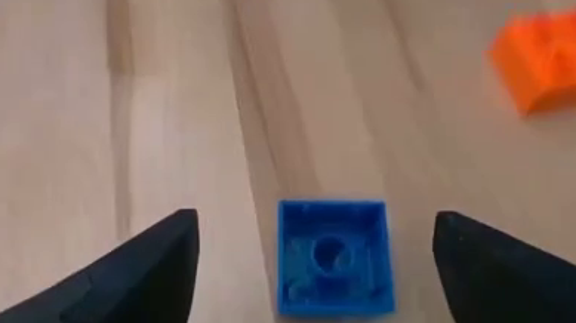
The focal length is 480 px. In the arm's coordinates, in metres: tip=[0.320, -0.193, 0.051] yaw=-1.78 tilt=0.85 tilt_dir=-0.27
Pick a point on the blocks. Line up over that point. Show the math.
Blocks: pixel (335, 260)
Going straight down, the gripper lands at: (298, 277)
Error right in the picture ≈ 0.012 m
Error up in the picture ≈ 0.006 m
Picture right, in the arm's axes = (cos(yaw), sin(yaw)) = (cos(-1.78), sin(-1.78)) = (-0.208, -0.978)
Picture up, in the arm's axes = (-sin(yaw), cos(yaw)) = (0.978, -0.208)
Move = error right · picture right + error up · picture up = 0.012 · (-0.208, -0.978) + 0.006 · (0.978, -0.208) = (0.003, -0.013) m
Target = tip + move = (0.320, -0.193) + (0.003, -0.013) = (0.323, -0.206) m
Distance to move = √(0.003² + (-0.013)²) = 0.013 m
Lined up already (within 0.02 m)? 0.013 < 0.02, so yes
